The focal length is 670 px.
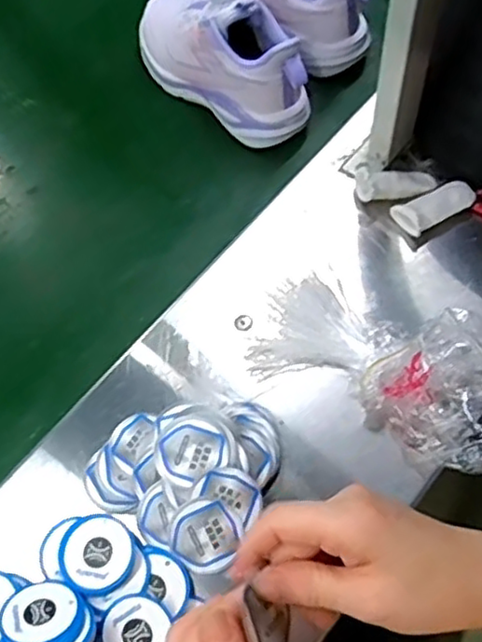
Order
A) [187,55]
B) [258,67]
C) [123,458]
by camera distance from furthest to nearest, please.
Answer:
[187,55], [258,67], [123,458]

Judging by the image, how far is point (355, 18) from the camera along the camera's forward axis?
65.8 centimetres

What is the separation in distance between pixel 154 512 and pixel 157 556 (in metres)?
0.029

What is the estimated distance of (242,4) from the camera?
1.881 ft

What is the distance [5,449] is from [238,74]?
374mm

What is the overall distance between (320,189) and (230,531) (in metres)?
0.308

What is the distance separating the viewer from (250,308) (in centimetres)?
52.9

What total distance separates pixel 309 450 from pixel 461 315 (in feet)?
0.678

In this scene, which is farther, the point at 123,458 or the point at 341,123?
the point at 341,123

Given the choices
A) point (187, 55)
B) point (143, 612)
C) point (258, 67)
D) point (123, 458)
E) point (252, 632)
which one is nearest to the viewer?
point (252, 632)

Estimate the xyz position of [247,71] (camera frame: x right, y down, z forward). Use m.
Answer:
(0.005, -0.214, 0.586)

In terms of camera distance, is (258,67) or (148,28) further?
(148,28)

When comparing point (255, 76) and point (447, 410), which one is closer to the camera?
point (447, 410)

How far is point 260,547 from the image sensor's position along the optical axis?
12.71 inches

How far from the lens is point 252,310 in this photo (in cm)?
52.7

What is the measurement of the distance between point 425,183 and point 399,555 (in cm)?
35.3

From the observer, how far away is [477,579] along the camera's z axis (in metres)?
0.308

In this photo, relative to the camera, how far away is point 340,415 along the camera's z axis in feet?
2.021

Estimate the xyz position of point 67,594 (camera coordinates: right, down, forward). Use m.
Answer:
(-0.109, 0.172, 0.410)

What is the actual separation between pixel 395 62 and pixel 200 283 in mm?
219

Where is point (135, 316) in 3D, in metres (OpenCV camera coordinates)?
(-0.091, -0.004, 0.574)

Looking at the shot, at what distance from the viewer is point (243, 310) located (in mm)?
529

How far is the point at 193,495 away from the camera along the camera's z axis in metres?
0.434
